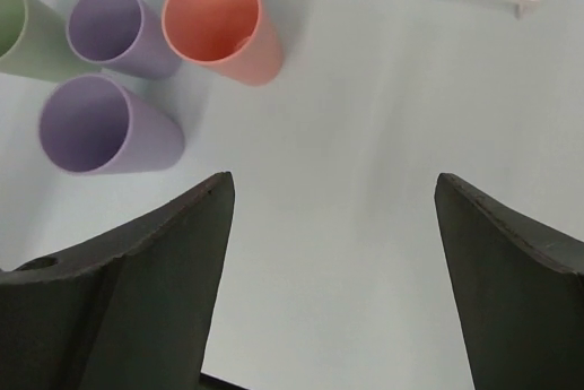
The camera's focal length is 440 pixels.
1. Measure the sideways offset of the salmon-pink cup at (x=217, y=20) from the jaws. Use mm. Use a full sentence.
Measured left/right from the fingertips, the salmon-pink cup at (x=217, y=20) sits 116 millimeters left.
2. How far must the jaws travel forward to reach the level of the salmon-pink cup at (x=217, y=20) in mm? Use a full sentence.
The salmon-pink cup at (x=217, y=20) lies ahead of the gripper tips, along the gripper axis, by 275 millimeters.
